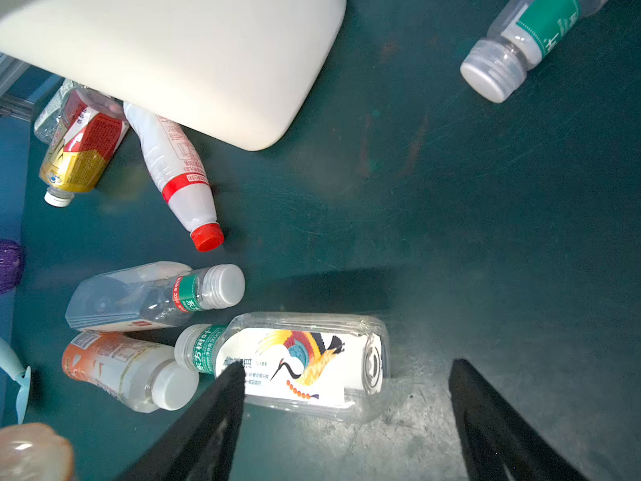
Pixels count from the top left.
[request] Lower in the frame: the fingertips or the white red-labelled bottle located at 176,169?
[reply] the fingertips
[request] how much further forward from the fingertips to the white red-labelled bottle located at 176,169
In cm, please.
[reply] 23.1 centimeters
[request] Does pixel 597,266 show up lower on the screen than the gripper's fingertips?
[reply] no
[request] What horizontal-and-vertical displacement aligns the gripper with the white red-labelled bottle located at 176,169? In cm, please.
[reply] left by 18.0 centimeters, up by 0.5 centimeters
